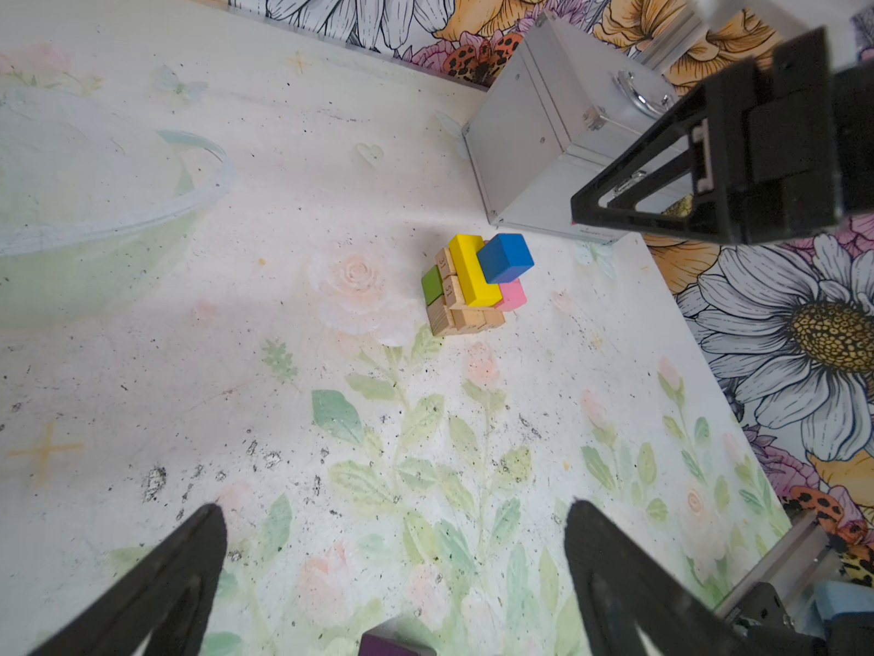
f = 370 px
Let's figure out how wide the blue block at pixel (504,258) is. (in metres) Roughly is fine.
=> I'd estimate 0.04 metres.
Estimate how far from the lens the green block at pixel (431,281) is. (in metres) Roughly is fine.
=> About 0.37 metres from the camera.
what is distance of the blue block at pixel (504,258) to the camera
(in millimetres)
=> Roughly 301 millimetres from the viewpoint.
